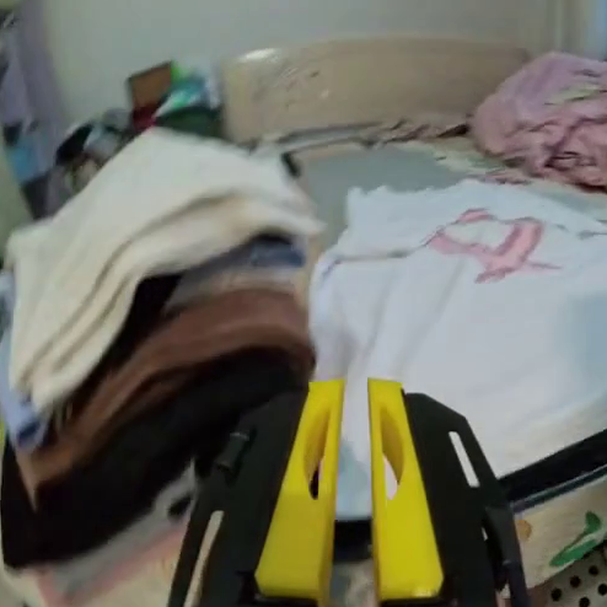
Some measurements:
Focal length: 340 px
How much farther the surface at (466,111) is than the surface at (451,559) from the camera: 2.32 m.
The surface at (409,361) is at a depth of 0.39 m.
From the viewpoint of this photo, the surface at (195,347) is 0.27 m away.
Measured in 3D, the distance from the surface at (466,111) to the surface at (474,78) is 0.29 m.
